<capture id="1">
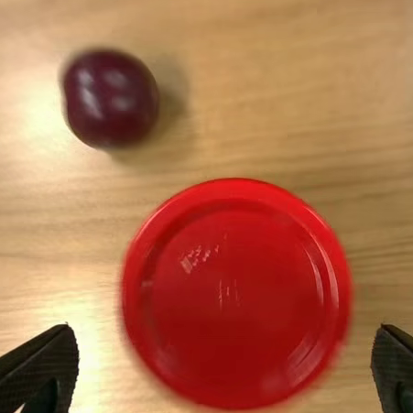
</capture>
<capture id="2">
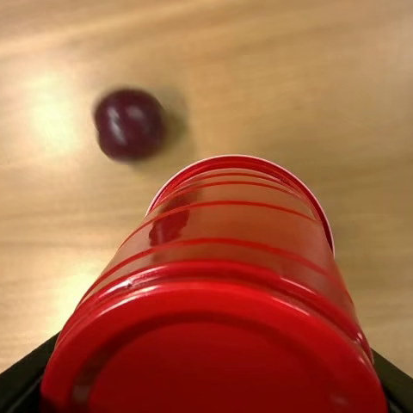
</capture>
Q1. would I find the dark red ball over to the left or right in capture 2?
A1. left

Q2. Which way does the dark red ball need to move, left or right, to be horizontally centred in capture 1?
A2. right

